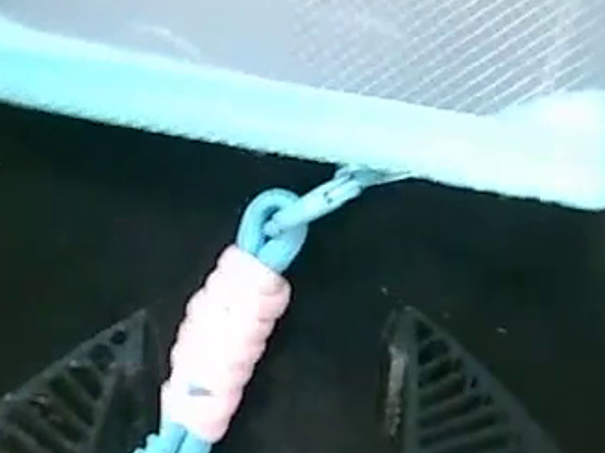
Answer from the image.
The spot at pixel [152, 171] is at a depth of 0.147 meters.
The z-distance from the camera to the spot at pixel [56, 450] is 0.098 meters.
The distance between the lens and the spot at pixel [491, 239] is 0.152 meters.
